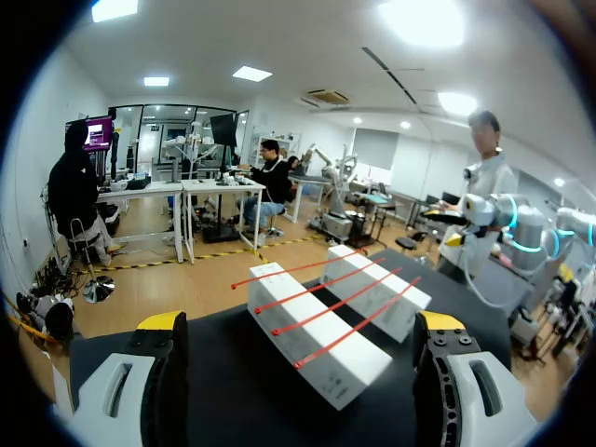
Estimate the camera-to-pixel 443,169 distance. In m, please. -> It's 3.68 meters away.
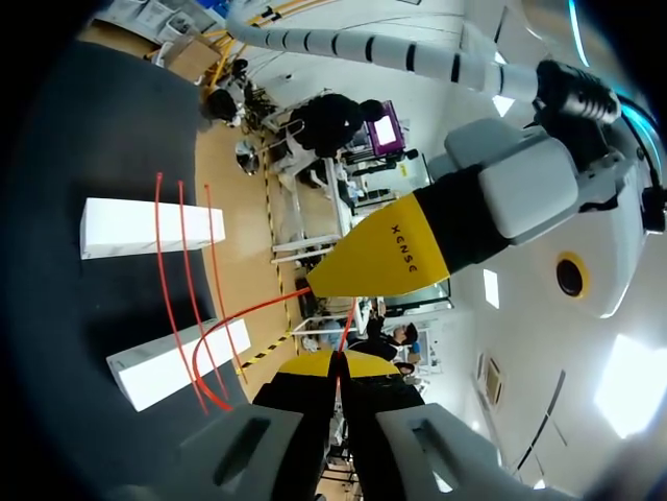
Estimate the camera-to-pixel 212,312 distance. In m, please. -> It's 0.43 meters away.
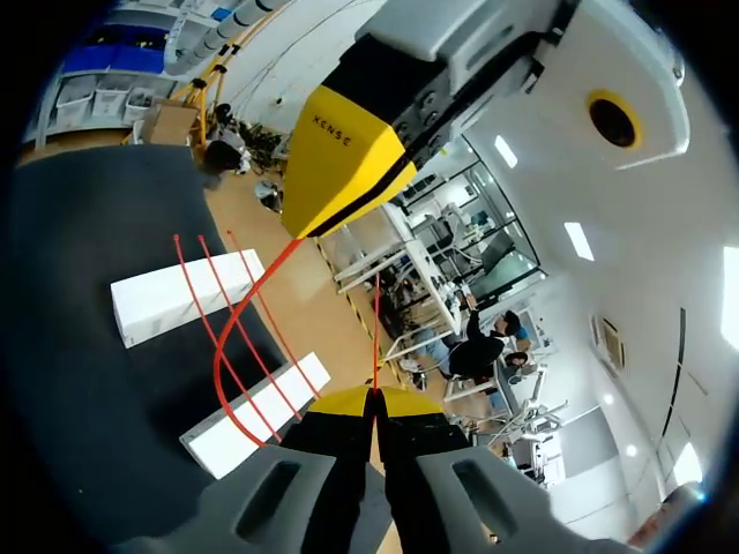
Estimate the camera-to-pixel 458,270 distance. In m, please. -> It's 3.11 meters away.
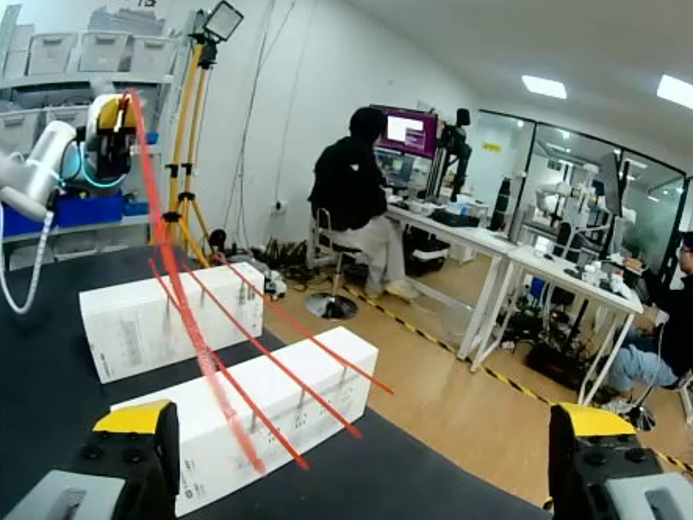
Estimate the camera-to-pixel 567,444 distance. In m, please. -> It's 0.06 meters away.
